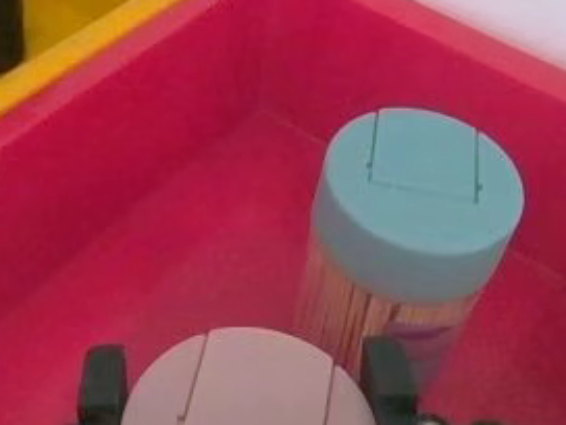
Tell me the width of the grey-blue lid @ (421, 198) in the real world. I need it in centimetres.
approximately 4.5 centimetres

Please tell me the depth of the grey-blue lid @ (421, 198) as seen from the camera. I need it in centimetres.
approximately 19.3 centimetres

